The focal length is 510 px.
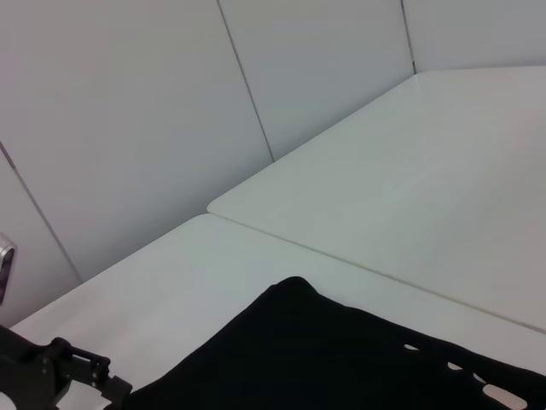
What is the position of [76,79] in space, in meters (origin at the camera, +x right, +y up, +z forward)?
(-0.292, 0.184, 0.754)

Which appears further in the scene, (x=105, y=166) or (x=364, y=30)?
(x=364, y=30)

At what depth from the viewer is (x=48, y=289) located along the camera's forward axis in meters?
0.800

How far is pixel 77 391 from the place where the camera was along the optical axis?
536 mm

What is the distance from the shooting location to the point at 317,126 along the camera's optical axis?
101.9 centimetres

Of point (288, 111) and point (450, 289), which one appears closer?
point (450, 289)

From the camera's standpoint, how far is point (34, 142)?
74.3cm

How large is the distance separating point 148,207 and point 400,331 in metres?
0.533

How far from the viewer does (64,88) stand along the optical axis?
0.748 meters

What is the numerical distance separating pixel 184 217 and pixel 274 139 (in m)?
0.224

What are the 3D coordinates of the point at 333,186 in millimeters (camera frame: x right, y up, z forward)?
(83, 29, 762)

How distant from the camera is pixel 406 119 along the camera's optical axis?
2.981 feet

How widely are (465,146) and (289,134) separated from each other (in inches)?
13.93

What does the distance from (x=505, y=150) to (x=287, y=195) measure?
308mm

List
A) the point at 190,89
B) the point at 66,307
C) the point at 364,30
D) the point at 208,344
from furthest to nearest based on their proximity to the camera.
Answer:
1. the point at 364,30
2. the point at 190,89
3. the point at 66,307
4. the point at 208,344

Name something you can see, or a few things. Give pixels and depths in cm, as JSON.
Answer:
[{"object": "shirt", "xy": [341, 360], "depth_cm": 44.6}, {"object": "table", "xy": [426, 171], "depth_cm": 70.8}, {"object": "pale panelled wall", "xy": [129, 112], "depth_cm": 80.9}]

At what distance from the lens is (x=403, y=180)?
0.706m

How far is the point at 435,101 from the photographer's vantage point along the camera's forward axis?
0.940m
